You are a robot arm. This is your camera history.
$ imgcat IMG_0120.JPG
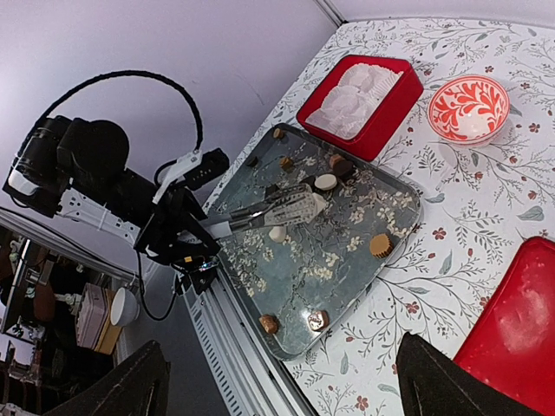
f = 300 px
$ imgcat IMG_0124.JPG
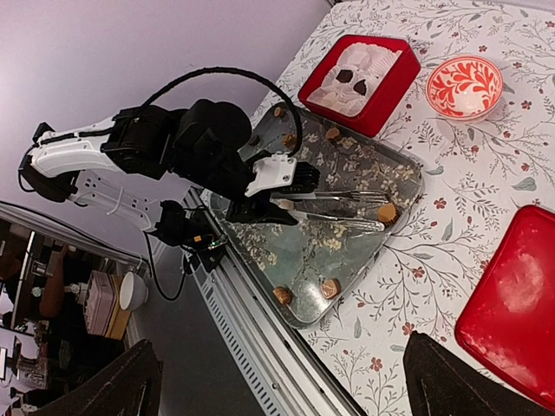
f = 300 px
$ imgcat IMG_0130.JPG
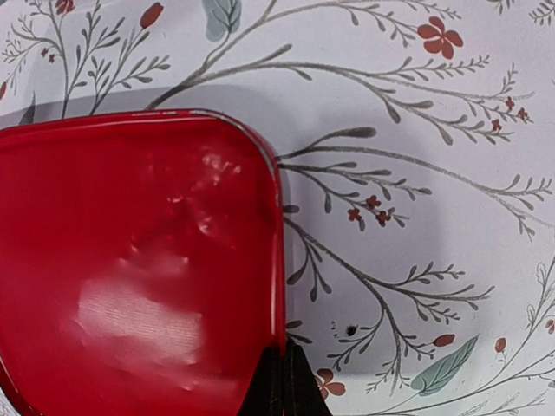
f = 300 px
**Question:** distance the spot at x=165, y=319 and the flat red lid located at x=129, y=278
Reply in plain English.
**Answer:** Close to 1.8 cm.

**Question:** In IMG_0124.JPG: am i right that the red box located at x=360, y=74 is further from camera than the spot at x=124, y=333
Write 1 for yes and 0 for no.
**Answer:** 0

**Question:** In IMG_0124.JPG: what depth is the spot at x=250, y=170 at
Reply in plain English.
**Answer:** About 39.5 cm.

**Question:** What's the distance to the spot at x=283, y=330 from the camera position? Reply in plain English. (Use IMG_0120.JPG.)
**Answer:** Its depth is about 41.8 cm.

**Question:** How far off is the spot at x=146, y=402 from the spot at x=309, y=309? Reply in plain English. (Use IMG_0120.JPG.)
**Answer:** Just about 35.0 cm.

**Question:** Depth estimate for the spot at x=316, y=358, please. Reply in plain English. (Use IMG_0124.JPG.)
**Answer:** I'd say 39.5 cm.

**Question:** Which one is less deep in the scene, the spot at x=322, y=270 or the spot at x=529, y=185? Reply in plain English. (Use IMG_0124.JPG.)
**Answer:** The spot at x=529, y=185.

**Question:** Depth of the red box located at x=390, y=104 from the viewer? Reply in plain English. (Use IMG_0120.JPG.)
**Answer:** Estimated at 41.7 cm.

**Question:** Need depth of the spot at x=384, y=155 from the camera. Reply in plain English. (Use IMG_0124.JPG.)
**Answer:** It's roughly 43.8 cm from the lens.

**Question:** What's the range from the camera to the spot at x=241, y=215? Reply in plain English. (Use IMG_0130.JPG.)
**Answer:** Somewhere near 8.3 cm.

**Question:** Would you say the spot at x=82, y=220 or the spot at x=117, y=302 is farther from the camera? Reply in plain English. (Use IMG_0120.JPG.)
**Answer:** I'd go with the spot at x=117, y=302.

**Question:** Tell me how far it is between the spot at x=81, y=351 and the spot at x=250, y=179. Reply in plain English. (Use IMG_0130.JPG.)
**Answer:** I'd say 10.4 cm.

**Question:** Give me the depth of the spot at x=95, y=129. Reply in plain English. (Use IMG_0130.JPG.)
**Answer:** I'd estimate 8.2 cm.

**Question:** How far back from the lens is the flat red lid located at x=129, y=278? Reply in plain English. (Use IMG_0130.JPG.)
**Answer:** It's 8.8 cm away.

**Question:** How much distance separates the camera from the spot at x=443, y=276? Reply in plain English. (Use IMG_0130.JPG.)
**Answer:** About 8.5 cm from the camera.

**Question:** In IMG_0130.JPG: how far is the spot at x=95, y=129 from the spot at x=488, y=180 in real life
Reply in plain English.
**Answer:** It comes to 12.8 cm.

